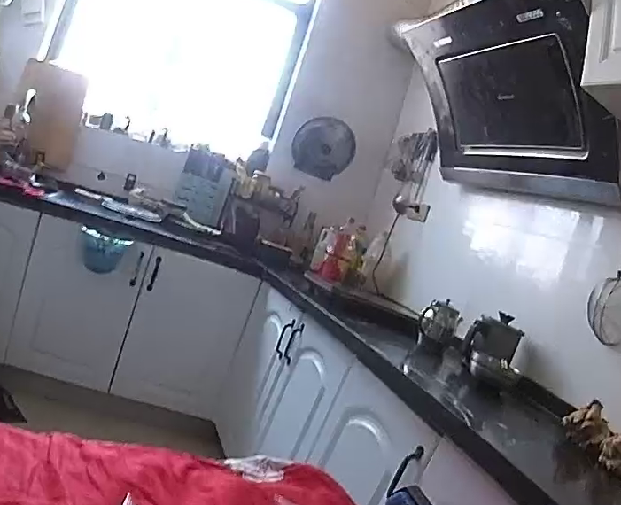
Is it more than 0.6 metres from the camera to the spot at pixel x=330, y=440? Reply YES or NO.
YES.
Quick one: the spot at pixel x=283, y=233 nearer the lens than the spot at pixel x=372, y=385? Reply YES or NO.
NO.
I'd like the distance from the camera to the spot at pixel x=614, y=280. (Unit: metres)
1.21 metres.
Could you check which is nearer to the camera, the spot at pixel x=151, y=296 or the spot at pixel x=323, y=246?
The spot at pixel x=151, y=296.
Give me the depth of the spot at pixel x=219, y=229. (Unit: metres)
2.38 metres.
